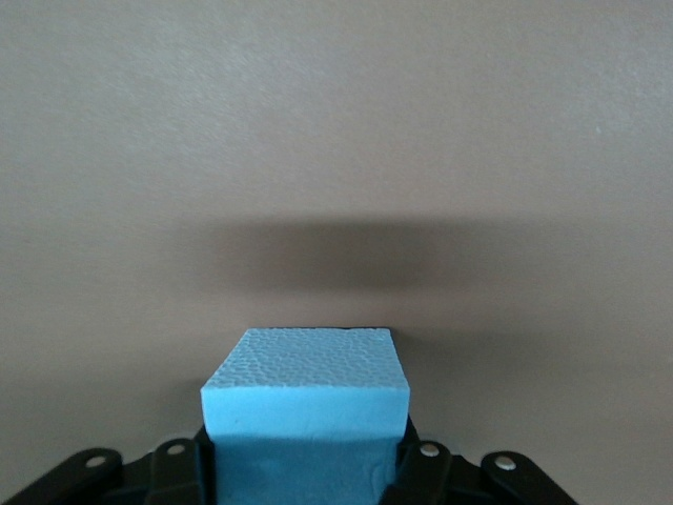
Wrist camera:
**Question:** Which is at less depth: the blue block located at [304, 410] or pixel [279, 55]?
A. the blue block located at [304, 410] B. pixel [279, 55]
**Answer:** A

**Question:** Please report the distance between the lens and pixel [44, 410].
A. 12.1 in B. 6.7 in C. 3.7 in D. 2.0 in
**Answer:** B

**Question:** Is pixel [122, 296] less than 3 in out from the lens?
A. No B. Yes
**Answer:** A

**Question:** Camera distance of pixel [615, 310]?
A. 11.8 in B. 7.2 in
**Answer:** B

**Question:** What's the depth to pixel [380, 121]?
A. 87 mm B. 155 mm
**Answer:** B

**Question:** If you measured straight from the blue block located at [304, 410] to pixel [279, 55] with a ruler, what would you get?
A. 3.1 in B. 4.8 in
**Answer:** B

